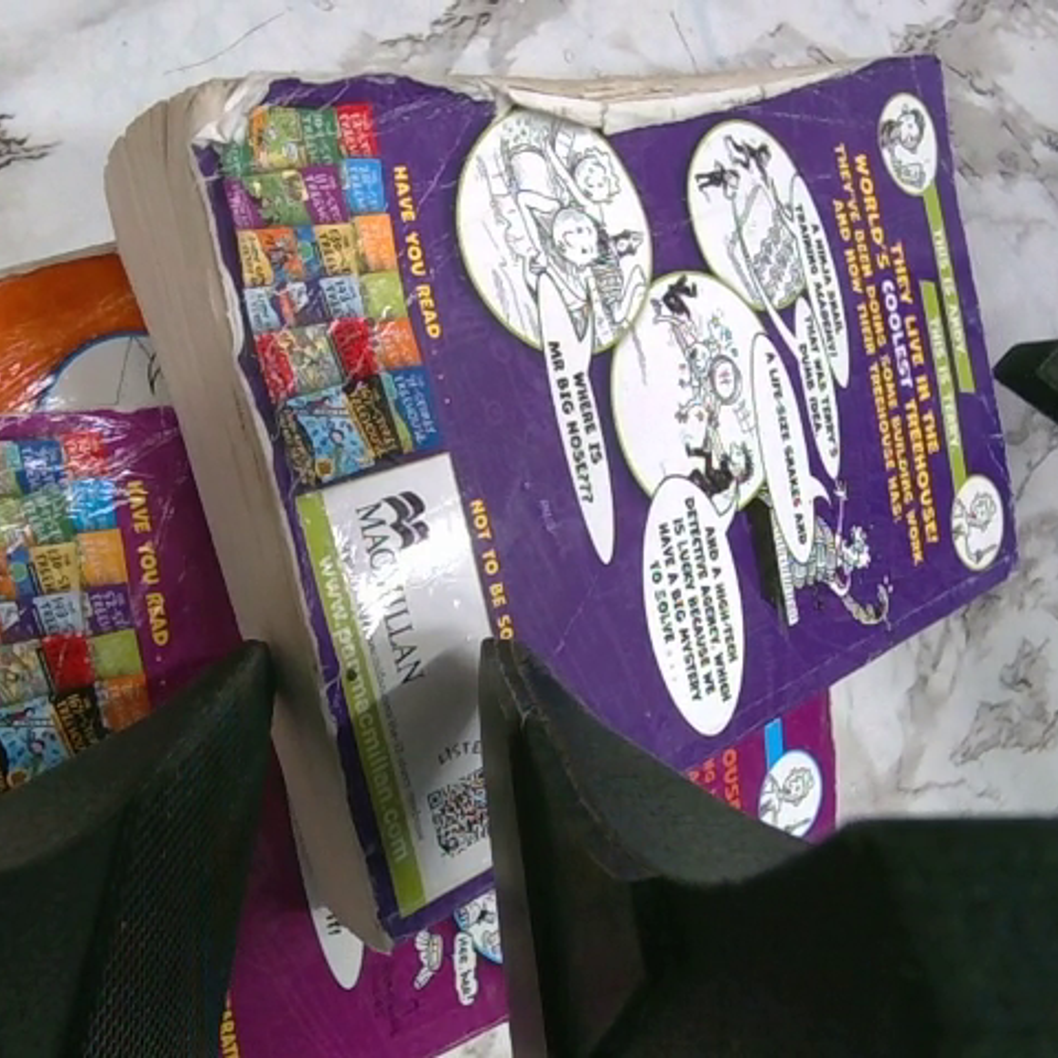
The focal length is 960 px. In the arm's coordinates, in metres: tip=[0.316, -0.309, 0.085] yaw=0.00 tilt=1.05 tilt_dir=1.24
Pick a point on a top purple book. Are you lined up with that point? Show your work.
Top purple book: pixel (616, 364)
Spot straight below the gripper: (374, 659)
Error right in the image ≈ 0.043 m
Error up in the image ≈ 0.050 m
Image right, in the arm's axes = (cos(yaw), sin(yaw)) = (cos(0.00), sin(0.00)) = (1.000, 0.000)
Image up, in the arm's axes = (-sin(yaw), cos(yaw)) = (0.000, 1.000)
Move = error right × image right + error up × image up = 0.043 × (1.000, 0.000) + 0.050 × (0.000, 1.000) = (0.043, 0.050) m
Goal = tip + move = (0.316, -0.309) + (0.043, 0.050) = (0.359, -0.259) m
Length of the move = √(0.043² + 0.050²) = 0.066 m
Lined up (within 0.02 m)? 0.066 ≥ 0.02, so no
